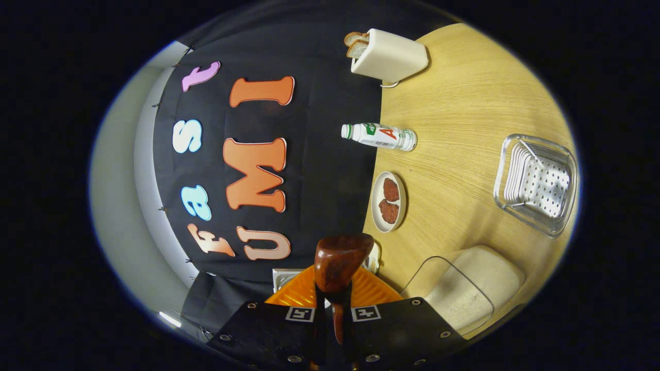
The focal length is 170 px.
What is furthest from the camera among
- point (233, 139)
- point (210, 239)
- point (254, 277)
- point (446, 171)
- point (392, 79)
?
point (254, 277)

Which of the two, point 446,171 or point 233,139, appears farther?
point 233,139

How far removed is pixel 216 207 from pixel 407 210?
85.1cm

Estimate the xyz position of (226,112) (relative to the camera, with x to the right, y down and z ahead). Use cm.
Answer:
(-47.7, -39.6, 56.2)

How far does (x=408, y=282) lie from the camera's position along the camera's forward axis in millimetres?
369

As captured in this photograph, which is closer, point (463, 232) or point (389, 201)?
point (463, 232)

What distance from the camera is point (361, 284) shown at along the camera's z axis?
9.7cm

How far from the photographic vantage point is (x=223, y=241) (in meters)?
0.747

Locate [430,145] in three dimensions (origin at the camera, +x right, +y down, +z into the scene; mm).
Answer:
(239, -122, 337)

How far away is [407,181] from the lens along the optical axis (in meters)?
0.443

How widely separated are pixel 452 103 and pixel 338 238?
0.373 metres

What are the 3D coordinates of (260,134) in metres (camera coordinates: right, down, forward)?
(-0.301, -0.266, 0.621)

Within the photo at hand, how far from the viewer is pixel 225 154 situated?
2.060ft

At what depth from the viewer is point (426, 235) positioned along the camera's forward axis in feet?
1.121

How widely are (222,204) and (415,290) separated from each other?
0.892 meters

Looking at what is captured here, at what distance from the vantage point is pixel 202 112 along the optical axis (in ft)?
1.759

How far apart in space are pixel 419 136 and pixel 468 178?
8.01 inches

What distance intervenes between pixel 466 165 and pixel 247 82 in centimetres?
84.8

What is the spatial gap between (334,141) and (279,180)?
12.09 inches

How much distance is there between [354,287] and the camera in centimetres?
9.3

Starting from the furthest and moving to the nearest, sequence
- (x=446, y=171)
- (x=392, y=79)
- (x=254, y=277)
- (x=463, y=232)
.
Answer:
(x=254, y=277) → (x=392, y=79) → (x=446, y=171) → (x=463, y=232)

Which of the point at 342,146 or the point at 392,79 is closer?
the point at 392,79

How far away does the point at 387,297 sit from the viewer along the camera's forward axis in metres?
0.078
